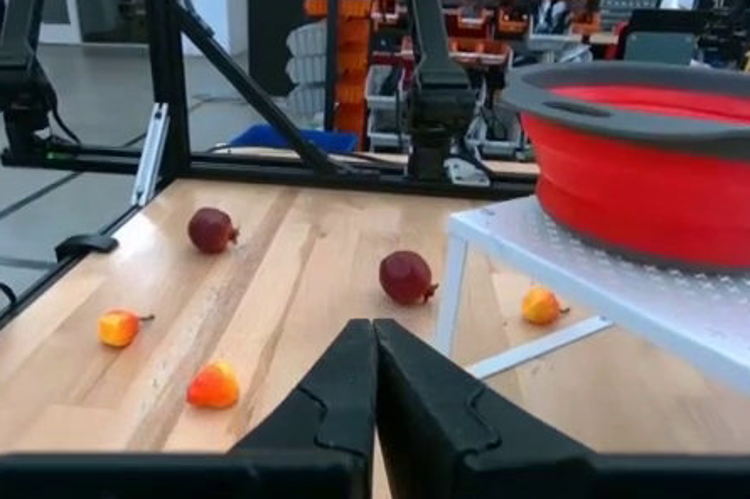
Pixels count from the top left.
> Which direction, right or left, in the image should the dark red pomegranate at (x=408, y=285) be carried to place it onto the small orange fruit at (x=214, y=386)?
left
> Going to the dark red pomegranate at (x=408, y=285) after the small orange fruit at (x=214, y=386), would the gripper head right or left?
right
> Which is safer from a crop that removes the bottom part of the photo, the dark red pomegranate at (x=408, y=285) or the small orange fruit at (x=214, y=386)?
the dark red pomegranate
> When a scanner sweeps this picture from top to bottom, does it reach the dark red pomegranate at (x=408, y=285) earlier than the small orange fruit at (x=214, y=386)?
yes
